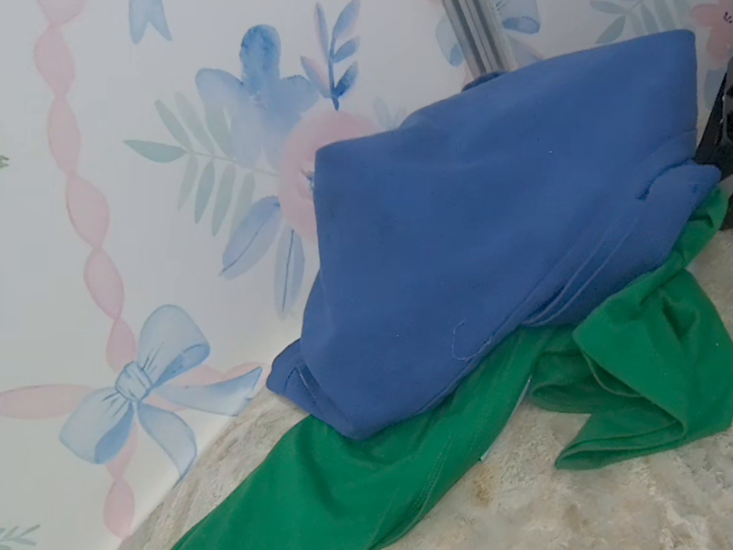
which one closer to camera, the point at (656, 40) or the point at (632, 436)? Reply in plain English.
The point at (632, 436), it seems.

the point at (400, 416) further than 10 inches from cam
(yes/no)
yes

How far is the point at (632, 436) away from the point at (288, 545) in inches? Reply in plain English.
9.2 inches

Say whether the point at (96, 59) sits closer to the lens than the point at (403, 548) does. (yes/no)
no

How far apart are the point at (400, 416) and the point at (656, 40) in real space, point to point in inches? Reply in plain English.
12.8 inches or so.

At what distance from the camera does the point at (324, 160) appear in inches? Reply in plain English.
Roughly 17.3 inches from the viewpoint.

